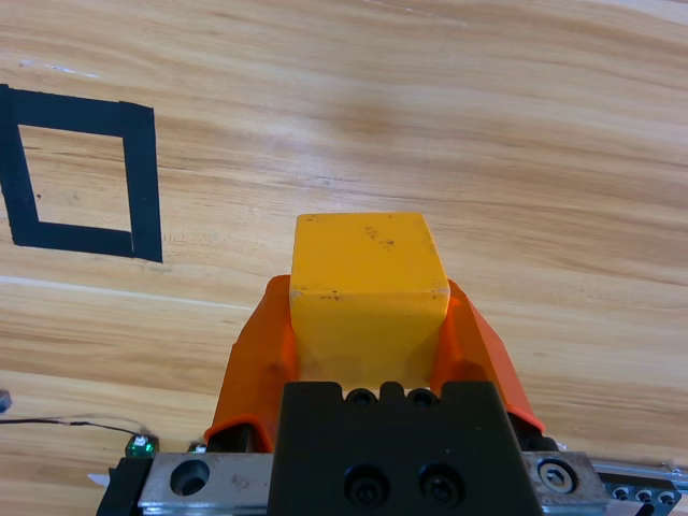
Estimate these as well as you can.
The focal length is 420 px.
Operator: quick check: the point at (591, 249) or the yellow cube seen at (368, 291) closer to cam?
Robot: The yellow cube seen at (368, 291)
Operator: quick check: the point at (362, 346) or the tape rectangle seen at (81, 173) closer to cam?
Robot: The point at (362, 346)
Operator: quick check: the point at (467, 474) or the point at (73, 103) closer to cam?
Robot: The point at (467, 474)
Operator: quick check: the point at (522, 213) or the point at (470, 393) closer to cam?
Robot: The point at (470, 393)
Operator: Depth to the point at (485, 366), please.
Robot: Around 104 mm
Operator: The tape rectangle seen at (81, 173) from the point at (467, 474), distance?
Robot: Around 285 mm
